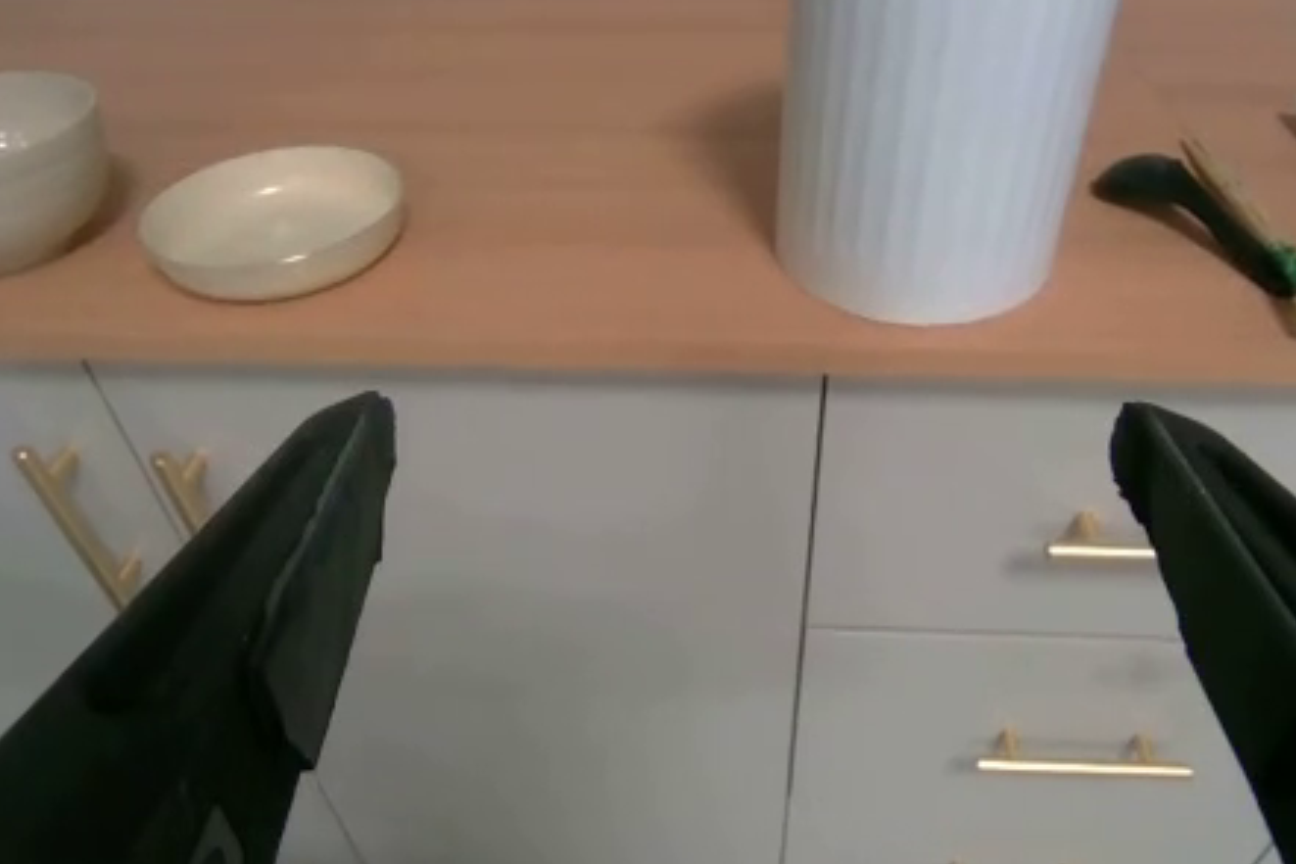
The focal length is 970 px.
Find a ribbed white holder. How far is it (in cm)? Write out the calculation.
Location: (944, 116)
Edge pixels: (782, 111), (1084, 128)
Size in the image = √((1084 - 782)² + (128 - 111)²) = 302 px
True size ≈ 12.4 cm
Distance = focal length · true size / size in the image = 970 · 12.4 / 302 = 39.8 cm
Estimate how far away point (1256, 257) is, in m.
0.459
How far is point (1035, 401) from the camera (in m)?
0.451
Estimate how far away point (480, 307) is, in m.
0.437
